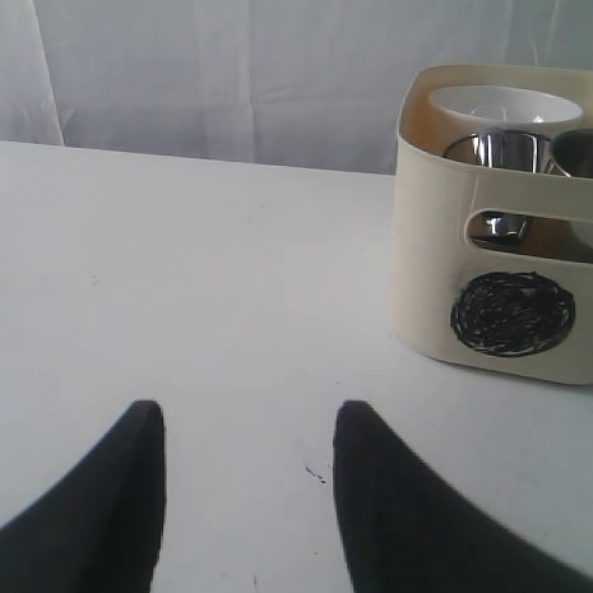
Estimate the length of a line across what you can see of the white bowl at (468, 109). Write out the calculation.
Physical size ≈ 12.8 cm
Edge pixels: (437, 118), (576, 104)
Apparent size = √((576 - 437)² + (118 - 104)²) = 140 px
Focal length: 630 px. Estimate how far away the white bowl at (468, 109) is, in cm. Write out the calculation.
Depth = focal length × physical size / apparent size = 630 × 12.8 / 140 = 57.6 cm
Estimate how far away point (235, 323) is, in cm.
49.8
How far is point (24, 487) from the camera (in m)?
0.35
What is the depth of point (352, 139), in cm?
80.4
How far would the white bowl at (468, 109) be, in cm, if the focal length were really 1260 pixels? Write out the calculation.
Depth = focal length × physical size / apparent size = 1260 × 12.8 / 140 = 115.2 cm
